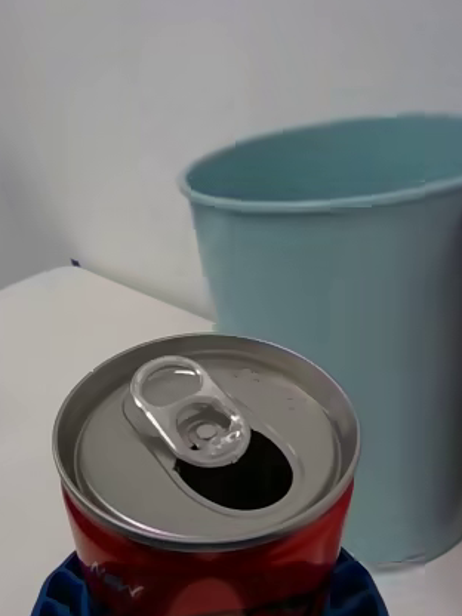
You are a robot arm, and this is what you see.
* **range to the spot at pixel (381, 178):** 36.8cm
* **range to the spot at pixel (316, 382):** 12.1cm
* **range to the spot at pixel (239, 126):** 50.8cm
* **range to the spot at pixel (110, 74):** 62.4cm
